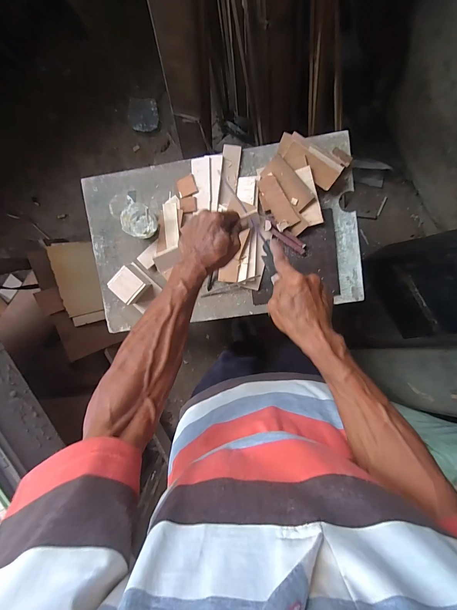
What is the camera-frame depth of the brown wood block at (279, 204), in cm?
59.3
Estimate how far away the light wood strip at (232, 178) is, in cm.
61.1
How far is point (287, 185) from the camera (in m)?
0.57
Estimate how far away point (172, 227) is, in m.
0.61
